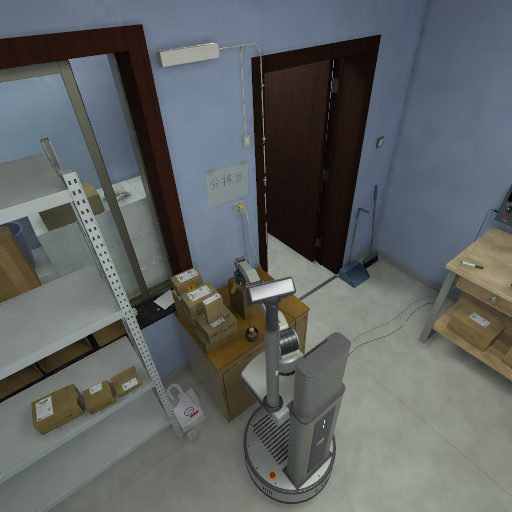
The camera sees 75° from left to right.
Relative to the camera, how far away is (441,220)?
2979mm

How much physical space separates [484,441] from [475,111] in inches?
90.59

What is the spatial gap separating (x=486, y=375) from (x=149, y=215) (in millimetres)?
2804

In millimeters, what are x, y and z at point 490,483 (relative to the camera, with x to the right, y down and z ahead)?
(1448, 1405, 2068)

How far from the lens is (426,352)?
2797 mm

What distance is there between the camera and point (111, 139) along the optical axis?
211.7 centimetres

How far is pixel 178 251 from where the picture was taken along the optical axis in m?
2.081

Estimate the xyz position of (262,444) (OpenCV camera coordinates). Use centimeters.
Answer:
(4.0, 116.0, 206.0)

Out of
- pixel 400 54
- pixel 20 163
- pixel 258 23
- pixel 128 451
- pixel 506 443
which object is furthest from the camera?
pixel 400 54

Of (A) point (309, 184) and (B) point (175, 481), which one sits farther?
(A) point (309, 184)

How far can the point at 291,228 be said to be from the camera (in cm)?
374.6

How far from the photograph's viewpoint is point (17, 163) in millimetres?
1269

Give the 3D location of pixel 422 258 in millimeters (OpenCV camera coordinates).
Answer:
(1642, 25, 3303)

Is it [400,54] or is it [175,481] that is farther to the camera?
[400,54]

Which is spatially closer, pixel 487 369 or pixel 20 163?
pixel 20 163

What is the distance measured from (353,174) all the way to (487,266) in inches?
47.52

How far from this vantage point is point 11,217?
3.375ft

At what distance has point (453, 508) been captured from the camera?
1.979 meters

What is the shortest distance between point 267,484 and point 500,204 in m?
2.546

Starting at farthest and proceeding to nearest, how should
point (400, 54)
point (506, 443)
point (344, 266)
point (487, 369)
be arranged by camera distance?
point (344, 266) > point (487, 369) > point (400, 54) > point (506, 443)

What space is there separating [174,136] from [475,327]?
2493 mm

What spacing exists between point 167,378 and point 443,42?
324.0cm

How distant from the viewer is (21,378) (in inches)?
75.89
